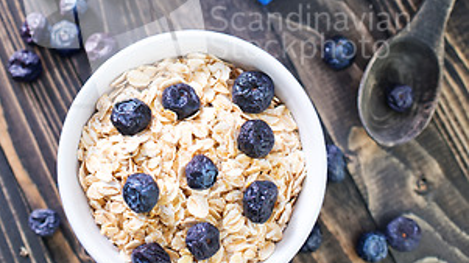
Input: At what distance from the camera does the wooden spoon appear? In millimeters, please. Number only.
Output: 530
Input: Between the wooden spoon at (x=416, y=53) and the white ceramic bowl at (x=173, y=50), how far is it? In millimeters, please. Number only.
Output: 121
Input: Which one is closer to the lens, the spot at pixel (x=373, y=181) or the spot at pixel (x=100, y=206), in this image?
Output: spot at pixel (x=100, y=206)
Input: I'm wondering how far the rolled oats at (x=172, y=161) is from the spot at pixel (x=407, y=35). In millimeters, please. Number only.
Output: 133
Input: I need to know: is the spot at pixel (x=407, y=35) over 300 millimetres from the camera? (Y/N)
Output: Y
